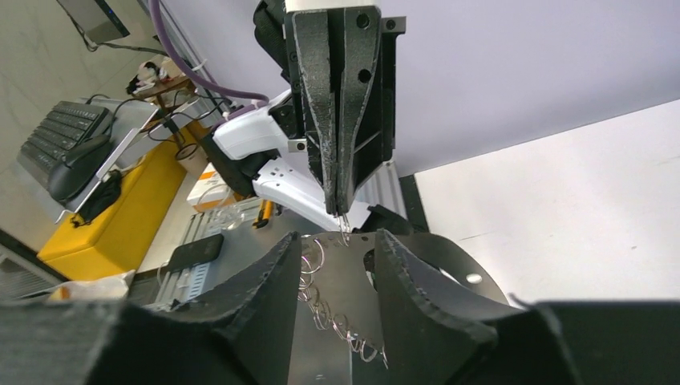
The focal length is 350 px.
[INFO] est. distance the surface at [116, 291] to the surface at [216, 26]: 200 cm
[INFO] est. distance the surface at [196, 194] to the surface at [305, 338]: 91 cm
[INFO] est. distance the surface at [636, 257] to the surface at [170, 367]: 62 cm
